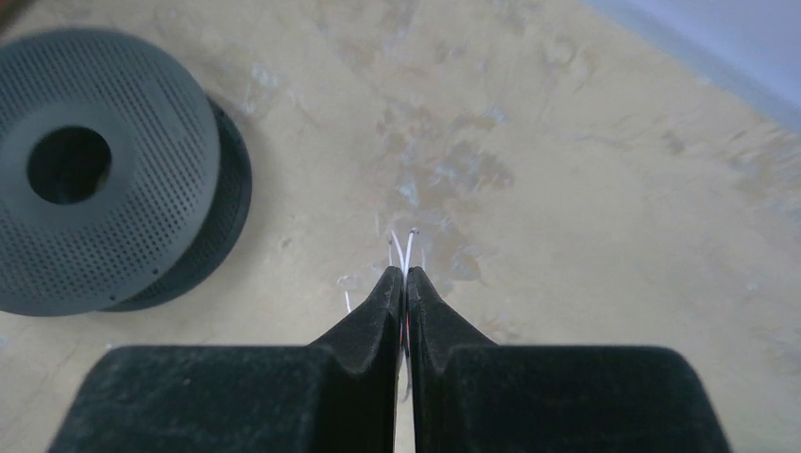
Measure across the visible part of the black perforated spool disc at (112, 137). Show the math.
Physical size ≈ 18.9 cm
Edges: (112, 32), (112, 306)
Apparent size = 306 - 32 = 274 px
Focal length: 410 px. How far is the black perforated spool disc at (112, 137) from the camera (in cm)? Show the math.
Distance from the camera = focal length * physical size / apparent size = 410 * 18.9 / 274 = 28.3 cm
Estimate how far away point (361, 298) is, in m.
0.329
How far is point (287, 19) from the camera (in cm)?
36.3
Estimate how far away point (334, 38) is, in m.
0.362
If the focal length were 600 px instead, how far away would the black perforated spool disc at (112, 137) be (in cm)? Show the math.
Distance from the camera = focal length * physical size / apparent size = 600 * 18.9 / 274 = 41.4 cm
